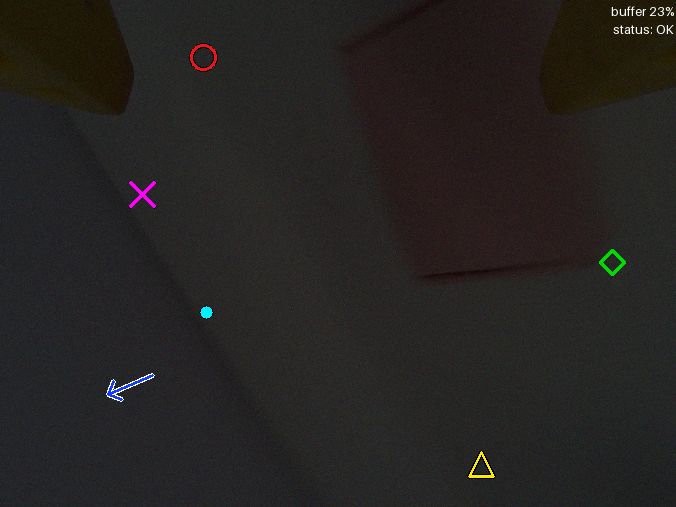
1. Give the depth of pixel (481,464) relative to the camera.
351mm
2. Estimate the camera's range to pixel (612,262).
232mm
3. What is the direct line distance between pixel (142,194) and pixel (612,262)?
469mm
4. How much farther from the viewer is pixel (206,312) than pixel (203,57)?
163mm
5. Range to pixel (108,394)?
457mm
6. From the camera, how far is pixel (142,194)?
487mm
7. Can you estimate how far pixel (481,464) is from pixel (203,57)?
419mm
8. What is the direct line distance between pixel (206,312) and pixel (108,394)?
137mm
